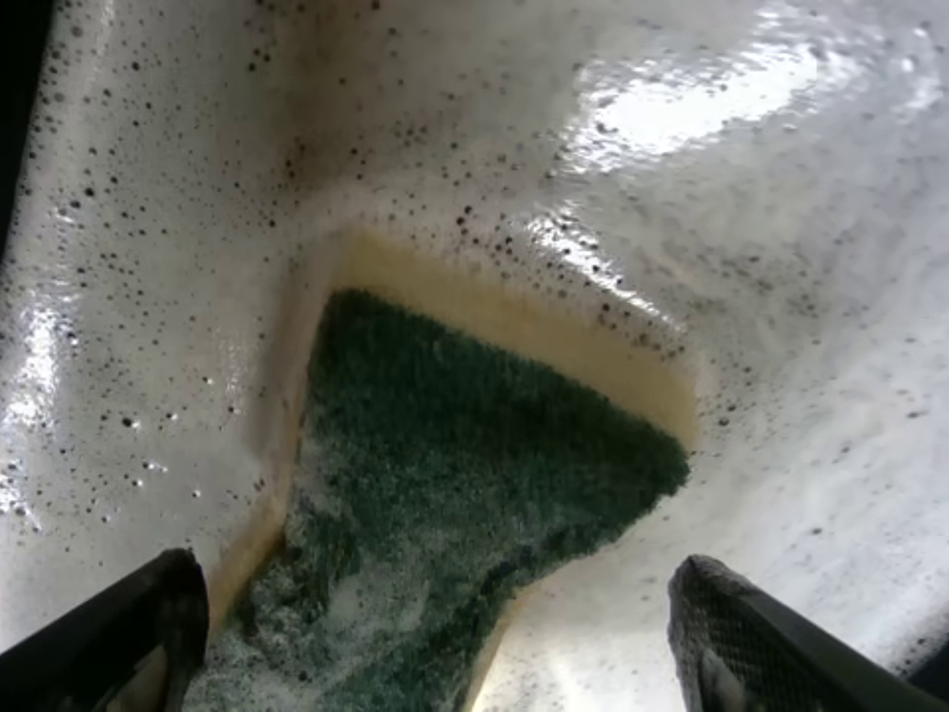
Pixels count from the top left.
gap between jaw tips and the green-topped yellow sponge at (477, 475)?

It measures 2 centimetres.

